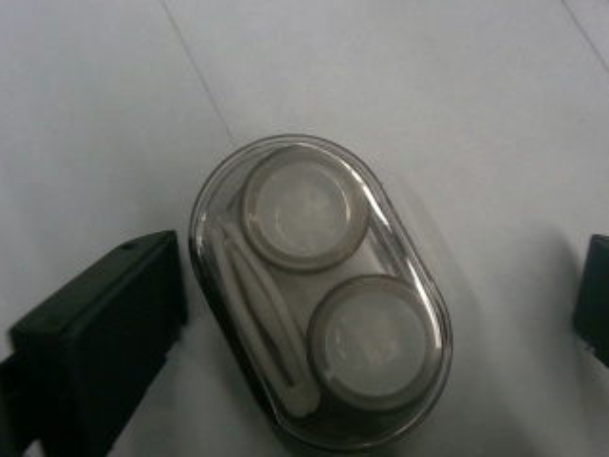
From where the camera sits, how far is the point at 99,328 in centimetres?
6.4

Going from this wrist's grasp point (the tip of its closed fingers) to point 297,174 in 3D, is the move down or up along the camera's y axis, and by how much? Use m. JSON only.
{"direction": "up", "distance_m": 0.017}

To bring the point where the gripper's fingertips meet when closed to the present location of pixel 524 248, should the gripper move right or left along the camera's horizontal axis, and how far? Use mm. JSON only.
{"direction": "right", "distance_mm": 34}

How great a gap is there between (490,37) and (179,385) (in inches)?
4.53

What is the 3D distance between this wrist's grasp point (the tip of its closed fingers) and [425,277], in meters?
0.019

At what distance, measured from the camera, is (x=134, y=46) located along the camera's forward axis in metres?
0.111

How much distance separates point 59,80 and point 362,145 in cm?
7.9

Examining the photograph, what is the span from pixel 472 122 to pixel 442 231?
29 mm

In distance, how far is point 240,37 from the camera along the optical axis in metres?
0.108

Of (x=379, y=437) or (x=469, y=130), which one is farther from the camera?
(x=469, y=130)

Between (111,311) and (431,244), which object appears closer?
(111,311)

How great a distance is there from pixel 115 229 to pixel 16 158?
0.032m

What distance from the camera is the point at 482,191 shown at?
0.320 ft

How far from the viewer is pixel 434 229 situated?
97 mm

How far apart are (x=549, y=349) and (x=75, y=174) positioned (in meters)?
0.122

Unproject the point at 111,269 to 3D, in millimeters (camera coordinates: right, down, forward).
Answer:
(-33, 7, 75)

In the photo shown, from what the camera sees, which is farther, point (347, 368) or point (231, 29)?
point (231, 29)

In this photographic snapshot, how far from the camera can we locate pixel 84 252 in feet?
0.344

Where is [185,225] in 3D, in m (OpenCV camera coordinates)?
(-0.029, -0.001, 0.103)

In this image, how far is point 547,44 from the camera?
101mm

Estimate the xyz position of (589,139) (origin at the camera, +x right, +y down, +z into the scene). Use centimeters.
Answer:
(7.1, -2.2, 9.6)

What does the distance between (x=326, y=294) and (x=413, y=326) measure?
0.059 feet

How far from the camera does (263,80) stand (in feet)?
0.349

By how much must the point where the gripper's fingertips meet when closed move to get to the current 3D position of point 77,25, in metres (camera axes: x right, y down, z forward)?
(-0.078, -0.059, 0.002)

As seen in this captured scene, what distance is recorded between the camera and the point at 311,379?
79 mm
